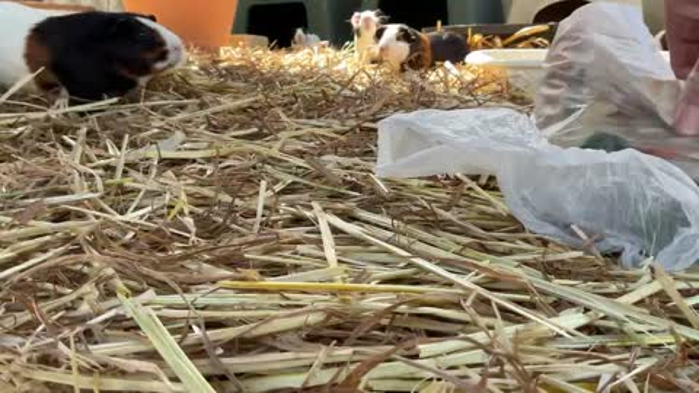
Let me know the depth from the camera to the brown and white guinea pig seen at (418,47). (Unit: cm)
Depth: 244.3 centimeters.

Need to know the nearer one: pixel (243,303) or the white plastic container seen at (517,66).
Pixel (243,303), I think.

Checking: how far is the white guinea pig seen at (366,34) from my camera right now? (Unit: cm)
Roughly 264.7 centimeters from the viewpoint.

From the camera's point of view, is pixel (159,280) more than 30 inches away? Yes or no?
Yes.

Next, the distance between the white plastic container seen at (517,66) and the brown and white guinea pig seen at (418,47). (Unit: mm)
roughly 531 millimeters

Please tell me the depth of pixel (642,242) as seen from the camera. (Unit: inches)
Looks like 44.9 inches.

